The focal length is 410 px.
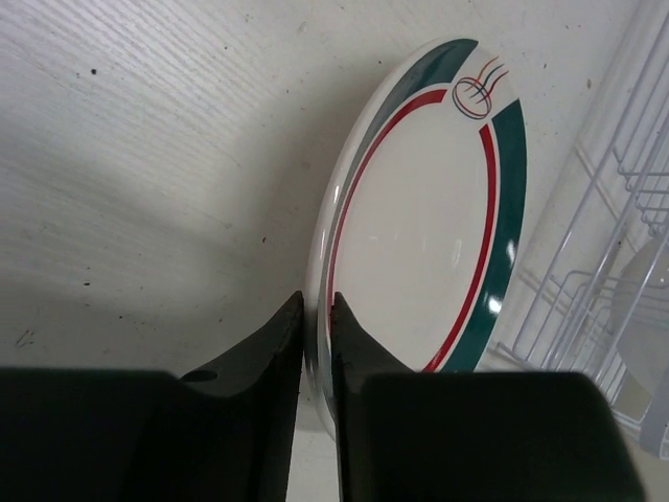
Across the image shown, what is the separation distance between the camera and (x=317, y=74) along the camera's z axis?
174 millimetres

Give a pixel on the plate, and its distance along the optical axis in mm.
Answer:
[429,209], 232 mm

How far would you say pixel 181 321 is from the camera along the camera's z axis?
0.166 m

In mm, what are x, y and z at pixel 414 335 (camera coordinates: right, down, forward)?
(48, 47, 247)

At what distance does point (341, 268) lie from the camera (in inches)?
8.09

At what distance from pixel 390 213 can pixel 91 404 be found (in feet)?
0.637

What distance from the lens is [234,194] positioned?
0.166m

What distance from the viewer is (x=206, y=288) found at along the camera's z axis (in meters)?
0.169

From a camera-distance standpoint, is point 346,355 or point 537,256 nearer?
point 346,355

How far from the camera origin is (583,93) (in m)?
0.306

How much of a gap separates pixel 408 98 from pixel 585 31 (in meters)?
0.197

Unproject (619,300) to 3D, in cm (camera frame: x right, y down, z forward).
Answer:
(30.8, 4.7, 43.8)

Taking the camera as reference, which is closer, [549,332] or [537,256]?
[537,256]

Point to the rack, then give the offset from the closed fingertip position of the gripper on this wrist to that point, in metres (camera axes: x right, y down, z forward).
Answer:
(617, 263), offset (0.308, -0.010, 0.283)

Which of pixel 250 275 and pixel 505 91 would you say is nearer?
pixel 250 275

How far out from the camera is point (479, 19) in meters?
0.222

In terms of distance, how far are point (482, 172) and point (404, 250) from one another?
0.069 meters

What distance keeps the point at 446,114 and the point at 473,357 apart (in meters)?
0.154

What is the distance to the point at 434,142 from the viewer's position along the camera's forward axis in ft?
0.710
